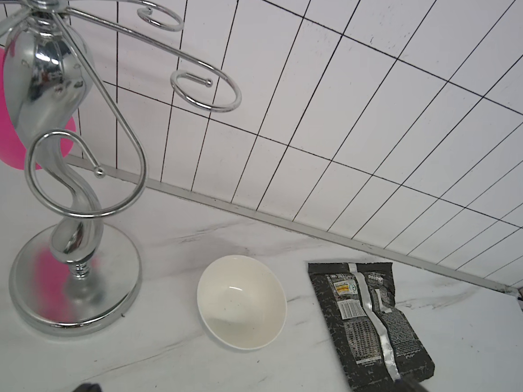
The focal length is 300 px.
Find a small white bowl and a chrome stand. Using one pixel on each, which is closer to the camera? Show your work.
Small white bowl: pixel (240, 291), depth ≈ 42.5 cm
Chrome stand: pixel (76, 269), depth ≈ 35.7 cm
Compare the depths: 35.7 < 42.5
Answer: chrome stand
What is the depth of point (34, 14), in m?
0.166
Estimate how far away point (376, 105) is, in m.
0.420
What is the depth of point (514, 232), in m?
0.567
